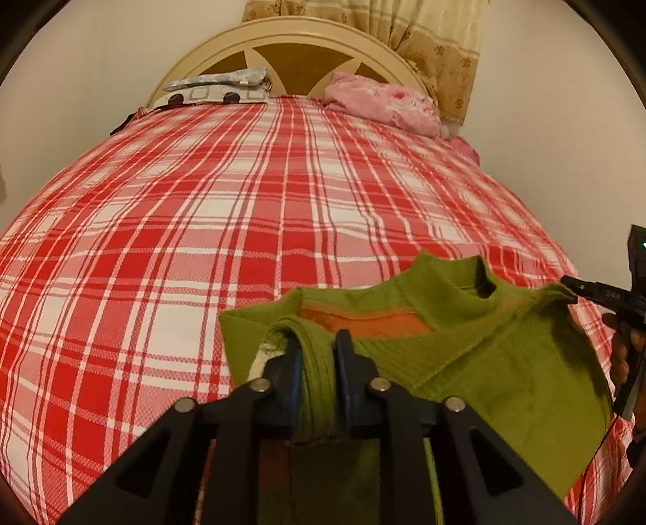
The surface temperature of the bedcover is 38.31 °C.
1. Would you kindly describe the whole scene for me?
A bedroom is seen from behind a black gripper, with a large bed and plain pale walls around it. Soft items rest at the far end of the bed, near a curved headboard and a curtain. At the right edge, a hand is holding another black device.
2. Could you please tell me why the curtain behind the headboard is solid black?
The curtain is actually cream and tan with a pattern, not solid black.
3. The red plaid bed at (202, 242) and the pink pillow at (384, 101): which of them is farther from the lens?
The pink pillow.
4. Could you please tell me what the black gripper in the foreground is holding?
A green garment.
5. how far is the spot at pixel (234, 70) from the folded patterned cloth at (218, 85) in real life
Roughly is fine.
12 in.
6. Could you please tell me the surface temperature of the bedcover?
The surface temperature of the bedcover is 38.31 °C.
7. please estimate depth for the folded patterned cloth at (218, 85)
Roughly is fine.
32 in.
